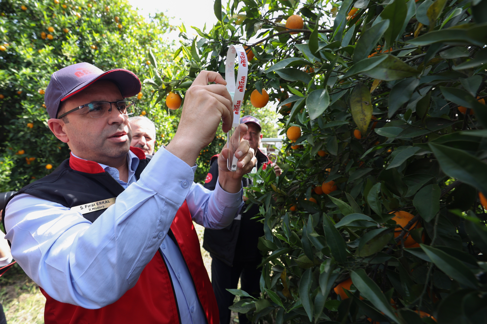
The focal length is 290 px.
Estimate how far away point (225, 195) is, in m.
0.79
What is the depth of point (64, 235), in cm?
50.5
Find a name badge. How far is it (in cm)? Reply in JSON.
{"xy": [94, 206], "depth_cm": 62.4}
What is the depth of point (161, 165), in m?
0.50
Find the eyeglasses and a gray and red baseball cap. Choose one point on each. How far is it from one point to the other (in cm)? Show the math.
Eyeglasses: pixel (103, 109), depth ~ 74.3 cm
Gray and red baseball cap: pixel (84, 80), depth ~ 71.2 cm
Gap across the image ~ 7.0 cm
Depth gap = 74.3 - 71.2 = 3.1 cm
Distance = sqrt(gap across the image**2 + depth gap**2) = sqrt(7.0**2 + 3.1**2) = 7.7 cm
